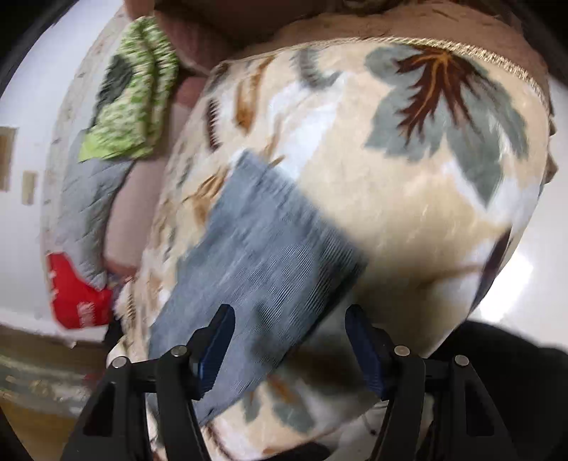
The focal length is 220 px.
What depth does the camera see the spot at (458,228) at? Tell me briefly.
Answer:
About 3.5 in.
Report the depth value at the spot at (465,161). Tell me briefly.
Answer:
Its depth is about 3.4 in.
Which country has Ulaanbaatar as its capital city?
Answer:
Mongolia
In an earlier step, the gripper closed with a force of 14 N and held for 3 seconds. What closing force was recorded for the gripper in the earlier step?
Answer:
14 N
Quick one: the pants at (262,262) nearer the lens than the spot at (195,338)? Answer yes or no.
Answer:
no
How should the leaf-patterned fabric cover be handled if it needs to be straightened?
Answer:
It should be pulled gently and evenly from its edges so that the fabric is smoothed without being strained.
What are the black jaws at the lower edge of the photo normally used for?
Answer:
They are normally used for grasping and holding objects.
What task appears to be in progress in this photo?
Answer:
Folding or picking up a grey-blue garment
